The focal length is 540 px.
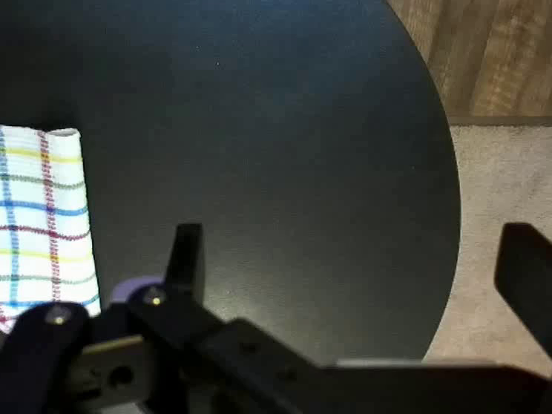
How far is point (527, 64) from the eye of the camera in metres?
1.610

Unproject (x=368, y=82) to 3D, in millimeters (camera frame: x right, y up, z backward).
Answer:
(94, 128, -562)

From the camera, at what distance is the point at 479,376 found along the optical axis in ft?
0.316

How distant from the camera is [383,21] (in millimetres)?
534

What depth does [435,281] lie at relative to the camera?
720mm

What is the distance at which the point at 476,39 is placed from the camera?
5.054 ft

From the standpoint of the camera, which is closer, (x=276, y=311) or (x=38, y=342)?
(x=38, y=342)

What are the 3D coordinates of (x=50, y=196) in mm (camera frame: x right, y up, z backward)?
(-226, 11, -534)

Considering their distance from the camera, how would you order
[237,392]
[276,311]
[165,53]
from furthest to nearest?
[276,311]
[165,53]
[237,392]

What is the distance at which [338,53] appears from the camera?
0.539 metres

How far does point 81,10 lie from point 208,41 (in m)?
0.116

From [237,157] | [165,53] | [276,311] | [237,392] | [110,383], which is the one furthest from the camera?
[276,311]

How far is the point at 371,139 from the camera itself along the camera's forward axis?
0.597 meters

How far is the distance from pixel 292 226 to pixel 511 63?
125.1 centimetres

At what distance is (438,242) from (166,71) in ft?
1.290

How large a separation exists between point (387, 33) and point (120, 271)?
0.382 meters

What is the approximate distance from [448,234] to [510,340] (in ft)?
5.209

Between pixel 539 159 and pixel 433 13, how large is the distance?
0.575 metres

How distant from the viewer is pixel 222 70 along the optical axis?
0.523 m

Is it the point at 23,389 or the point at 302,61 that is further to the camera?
the point at 302,61

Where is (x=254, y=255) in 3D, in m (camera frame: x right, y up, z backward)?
(-0.025, -0.057, -0.639)

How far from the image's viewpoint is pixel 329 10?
1.697ft

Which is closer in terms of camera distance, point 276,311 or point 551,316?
point 551,316
